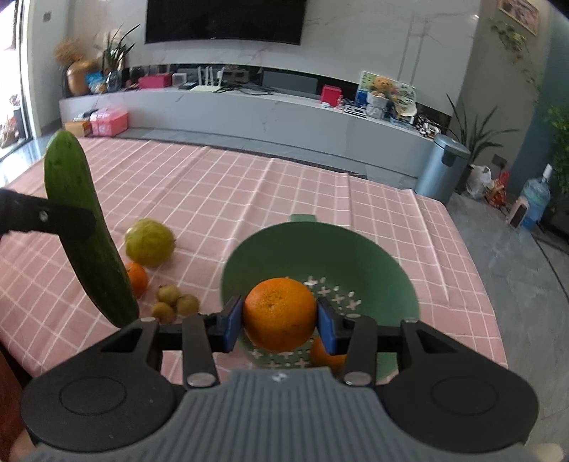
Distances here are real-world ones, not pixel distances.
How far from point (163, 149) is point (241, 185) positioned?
0.271 metres

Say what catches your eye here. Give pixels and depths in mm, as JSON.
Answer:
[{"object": "yellow-green pear-like fruit", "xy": [149, 241], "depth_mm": 296}, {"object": "round orange", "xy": [279, 314], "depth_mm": 124}, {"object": "perforated green plastic colander", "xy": [320, 248], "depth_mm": 323}]

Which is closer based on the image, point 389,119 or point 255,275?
point 255,275

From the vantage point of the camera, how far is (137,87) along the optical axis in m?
1.698

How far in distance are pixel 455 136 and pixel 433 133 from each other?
313mm

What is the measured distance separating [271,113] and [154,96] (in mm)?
909

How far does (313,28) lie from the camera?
4.445ft

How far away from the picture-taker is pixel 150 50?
5.162 ft

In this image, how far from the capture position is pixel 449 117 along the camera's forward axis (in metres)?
1.528

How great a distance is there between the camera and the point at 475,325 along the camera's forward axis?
1.022ft

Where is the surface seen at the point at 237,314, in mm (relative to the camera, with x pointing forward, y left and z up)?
(122, 21, -35)

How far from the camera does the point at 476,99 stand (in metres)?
1.372

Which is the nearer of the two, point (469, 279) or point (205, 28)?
point (469, 279)

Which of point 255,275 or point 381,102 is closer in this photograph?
point 255,275

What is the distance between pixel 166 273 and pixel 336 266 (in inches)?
8.62

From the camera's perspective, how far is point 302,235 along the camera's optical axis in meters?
0.314

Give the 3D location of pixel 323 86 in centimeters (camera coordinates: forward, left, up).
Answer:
(165.5, -30.8, 109.7)

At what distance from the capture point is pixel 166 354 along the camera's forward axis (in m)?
0.244
